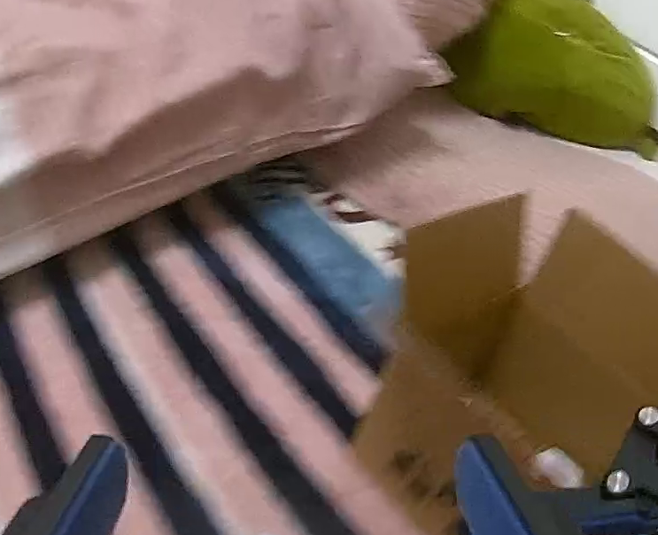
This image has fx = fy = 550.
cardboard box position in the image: (x=526, y=337)
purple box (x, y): not visible
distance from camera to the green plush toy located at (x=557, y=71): 64 cm
